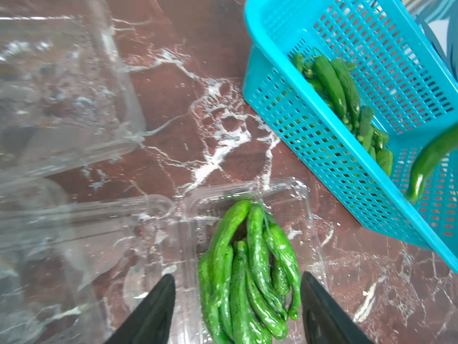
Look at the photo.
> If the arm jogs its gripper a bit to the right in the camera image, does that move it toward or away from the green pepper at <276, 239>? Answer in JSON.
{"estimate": "toward"}
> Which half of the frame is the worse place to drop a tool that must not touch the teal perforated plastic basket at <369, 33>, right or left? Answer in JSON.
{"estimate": "right"}
